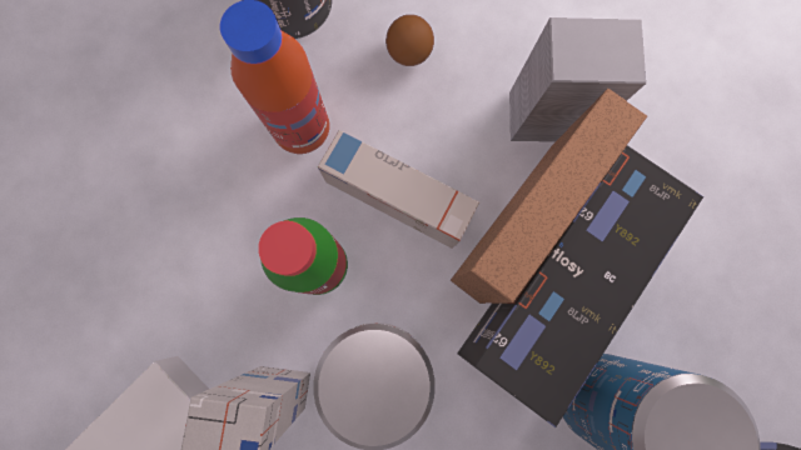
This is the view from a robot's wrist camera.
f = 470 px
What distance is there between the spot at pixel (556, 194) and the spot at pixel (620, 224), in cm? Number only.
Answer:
6
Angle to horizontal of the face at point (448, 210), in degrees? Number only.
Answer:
0
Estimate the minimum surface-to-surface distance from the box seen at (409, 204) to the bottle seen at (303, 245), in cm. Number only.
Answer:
4
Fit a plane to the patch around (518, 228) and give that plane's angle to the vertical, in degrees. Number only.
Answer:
90
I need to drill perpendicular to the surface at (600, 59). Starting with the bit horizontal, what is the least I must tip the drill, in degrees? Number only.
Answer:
90
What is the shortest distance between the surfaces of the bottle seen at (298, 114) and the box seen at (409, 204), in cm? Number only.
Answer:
2
